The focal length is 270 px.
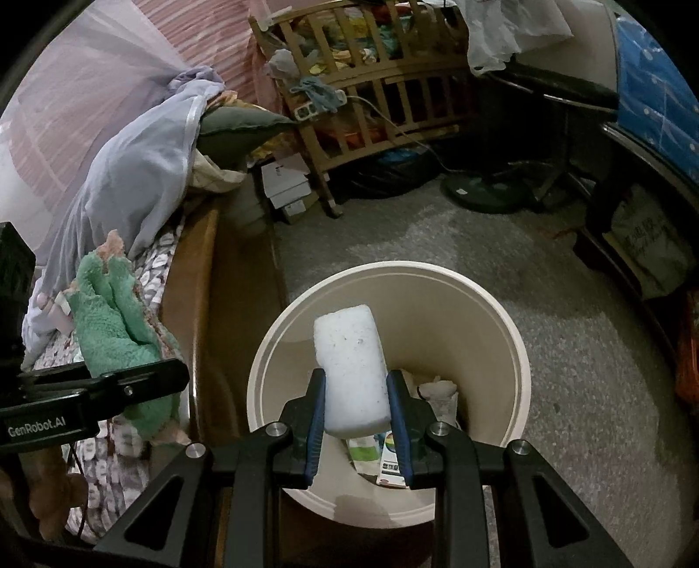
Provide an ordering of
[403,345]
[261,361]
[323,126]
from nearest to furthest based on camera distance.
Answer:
[261,361]
[403,345]
[323,126]

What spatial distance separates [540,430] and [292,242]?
987 mm

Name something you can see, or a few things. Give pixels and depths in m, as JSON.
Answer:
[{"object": "cream bucket", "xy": [503, 323], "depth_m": 0.222}, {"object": "white sponge", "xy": [352, 367], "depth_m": 0.112}]

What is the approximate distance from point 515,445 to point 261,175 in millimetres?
1285

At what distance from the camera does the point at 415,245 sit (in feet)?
2.679

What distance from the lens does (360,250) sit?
869 mm

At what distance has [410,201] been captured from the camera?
3.132 feet

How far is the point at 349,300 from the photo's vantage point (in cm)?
32.3

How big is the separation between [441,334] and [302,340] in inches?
7.01

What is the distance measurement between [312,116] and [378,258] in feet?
1.706

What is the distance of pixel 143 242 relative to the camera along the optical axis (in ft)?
1.076

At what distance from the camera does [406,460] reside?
7.2cm

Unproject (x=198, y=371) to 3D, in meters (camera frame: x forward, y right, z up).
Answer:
(0.188, -0.124, -0.049)

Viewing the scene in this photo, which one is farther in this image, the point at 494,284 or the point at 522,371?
the point at 494,284

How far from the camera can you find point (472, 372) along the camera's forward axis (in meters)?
0.326

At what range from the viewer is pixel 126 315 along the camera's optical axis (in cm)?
11.0

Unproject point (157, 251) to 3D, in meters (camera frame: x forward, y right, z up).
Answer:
(0.319, -0.290, 0.088)

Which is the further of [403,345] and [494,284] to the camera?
[494,284]
